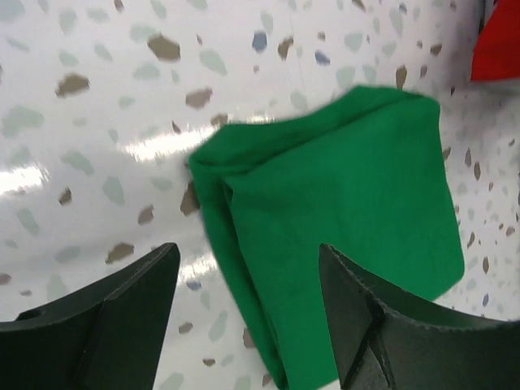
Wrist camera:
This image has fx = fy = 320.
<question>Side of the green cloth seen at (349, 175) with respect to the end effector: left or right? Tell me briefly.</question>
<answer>From what I can see, right.</answer>
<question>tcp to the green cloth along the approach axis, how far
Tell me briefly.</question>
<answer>3.9 inches or so.</answer>
